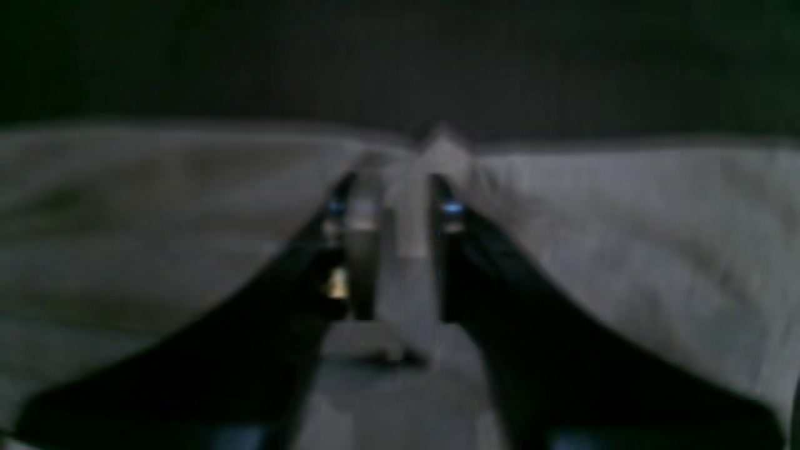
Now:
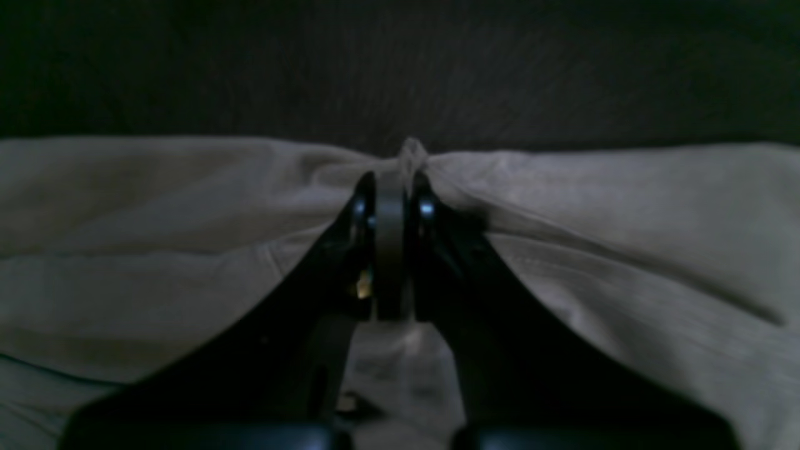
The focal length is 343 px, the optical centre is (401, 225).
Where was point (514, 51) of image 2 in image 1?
[528, 64]
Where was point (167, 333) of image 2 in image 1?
[240, 282]
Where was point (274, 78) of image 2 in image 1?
[346, 78]
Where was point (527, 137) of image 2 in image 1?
[538, 127]
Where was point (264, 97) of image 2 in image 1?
[337, 92]
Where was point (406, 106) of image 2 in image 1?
[447, 102]
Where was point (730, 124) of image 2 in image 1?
[685, 120]
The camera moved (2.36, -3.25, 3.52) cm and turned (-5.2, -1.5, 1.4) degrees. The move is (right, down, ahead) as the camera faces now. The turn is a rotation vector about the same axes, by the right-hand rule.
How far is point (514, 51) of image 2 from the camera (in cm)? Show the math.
Match in image 1: (528, 64)
Lens distortion: small
Without the rotation = (528, 64) rotated by (5.2, 1.5, -1.4) degrees = (540, 19)
Disparity in y = 19 − 51 = -32 px
Pixels from centre = 19 − 225 = -206 px
Depth = (focal length × move down − pixels from centre × move ahead) / disparity = (343 × (-3.25) − (-206) × 3.52) / (-32) = (-1114.75 − (-725.12)) / (-32) = -389.63 / (-32) = 12.2 cm
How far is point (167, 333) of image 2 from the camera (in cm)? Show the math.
Match in image 1: (240, 282)
Lens distortion: small
Without the rotation = (240, 282) rotated by (5.2, 1.5, -1.4) degrees = (254, 254)
Disparity in x = 254 − 167 = 87 px
Pixels from centre = 254 − 401 = -147 px
Depth = (focal length × move right − pixels from centre × move ahead) / disparity = (343 × 2.36 − (-147) × 3.52) / 87 = (809.48 − (-517.44)) / 87 = 1326.92 / 87 = 15.3 cm
